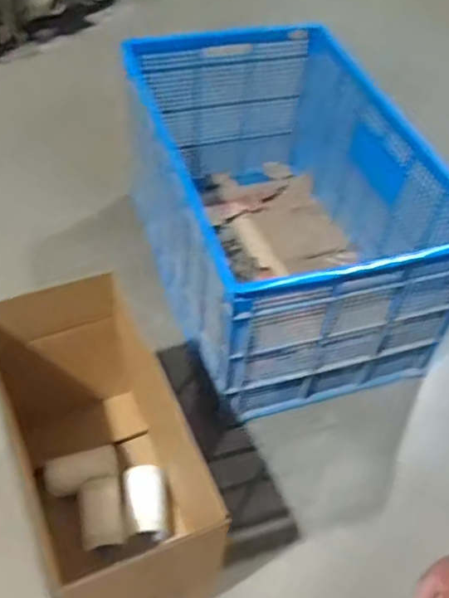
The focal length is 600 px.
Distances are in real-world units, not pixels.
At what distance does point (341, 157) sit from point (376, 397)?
82.5 cm

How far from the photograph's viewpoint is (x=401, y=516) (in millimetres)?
1624

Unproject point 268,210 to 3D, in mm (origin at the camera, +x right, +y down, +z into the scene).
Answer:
(150, -297, 2050)

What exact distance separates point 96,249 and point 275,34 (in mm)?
877

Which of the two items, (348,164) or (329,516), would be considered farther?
(348,164)

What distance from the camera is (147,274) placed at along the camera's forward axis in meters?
2.01

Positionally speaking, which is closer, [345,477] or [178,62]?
[345,477]

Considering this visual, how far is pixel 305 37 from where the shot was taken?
1875mm

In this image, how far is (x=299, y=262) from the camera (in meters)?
1.96

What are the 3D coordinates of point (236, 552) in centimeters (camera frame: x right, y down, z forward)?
(2.8, 56.9, 133.2)

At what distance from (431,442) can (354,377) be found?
316mm

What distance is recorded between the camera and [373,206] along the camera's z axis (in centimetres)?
186.4

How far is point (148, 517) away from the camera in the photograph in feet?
4.37

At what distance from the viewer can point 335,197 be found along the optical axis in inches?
81.91

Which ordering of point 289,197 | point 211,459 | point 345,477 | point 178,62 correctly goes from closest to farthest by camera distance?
point 211,459 < point 345,477 < point 178,62 < point 289,197

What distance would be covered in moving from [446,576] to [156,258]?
4.974 ft

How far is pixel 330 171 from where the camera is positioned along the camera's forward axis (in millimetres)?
2117

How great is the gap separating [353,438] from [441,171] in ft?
2.47

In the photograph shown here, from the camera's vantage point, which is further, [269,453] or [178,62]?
[178,62]

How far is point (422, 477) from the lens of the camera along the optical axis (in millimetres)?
1688

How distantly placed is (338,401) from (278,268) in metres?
0.47

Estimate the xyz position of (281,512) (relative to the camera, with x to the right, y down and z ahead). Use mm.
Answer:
(134, 500, 1389)

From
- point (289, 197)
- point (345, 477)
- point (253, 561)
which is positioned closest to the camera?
point (253, 561)
